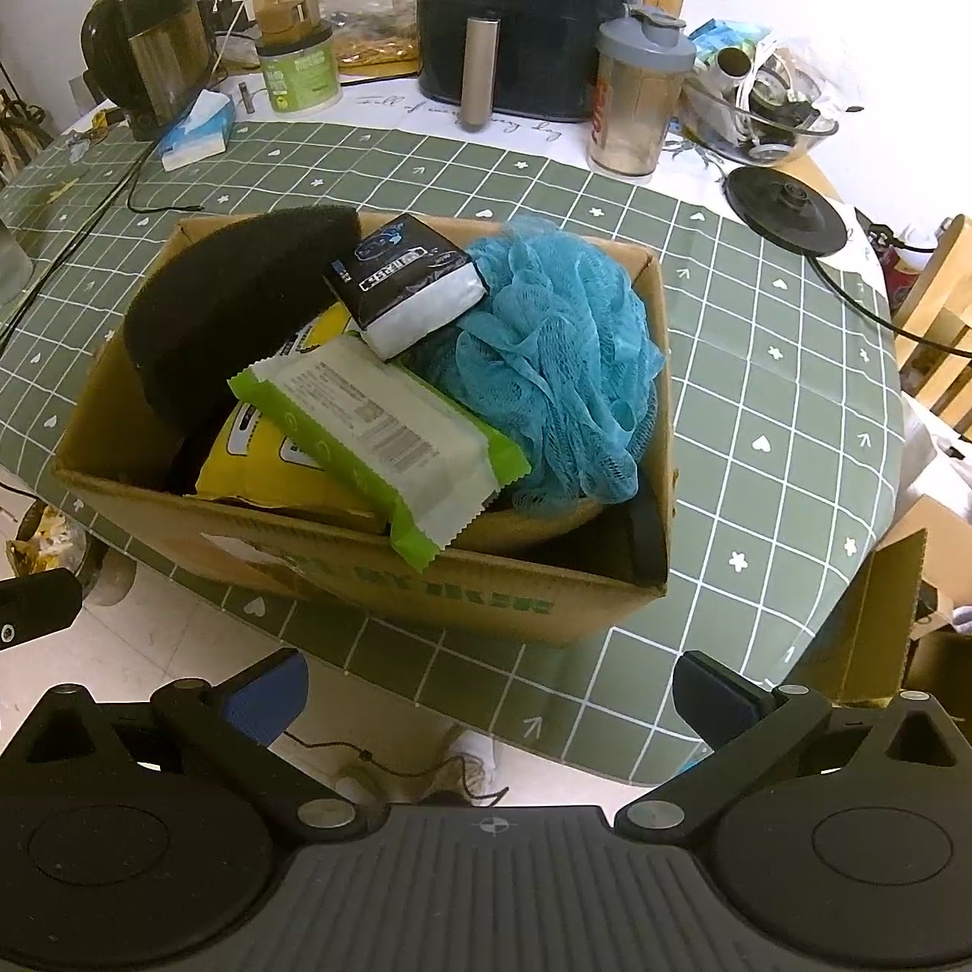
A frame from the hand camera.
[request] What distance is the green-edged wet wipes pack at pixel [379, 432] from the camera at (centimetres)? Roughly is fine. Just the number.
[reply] 19
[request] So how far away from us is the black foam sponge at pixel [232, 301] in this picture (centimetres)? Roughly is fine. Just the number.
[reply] 20
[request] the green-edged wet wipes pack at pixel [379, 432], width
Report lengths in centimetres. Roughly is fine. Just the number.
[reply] 5
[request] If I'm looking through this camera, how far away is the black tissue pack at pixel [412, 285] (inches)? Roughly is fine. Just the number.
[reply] 7
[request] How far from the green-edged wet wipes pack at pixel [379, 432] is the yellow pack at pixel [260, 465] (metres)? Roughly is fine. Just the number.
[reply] 0.05
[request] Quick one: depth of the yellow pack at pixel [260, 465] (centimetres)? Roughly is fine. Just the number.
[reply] 20
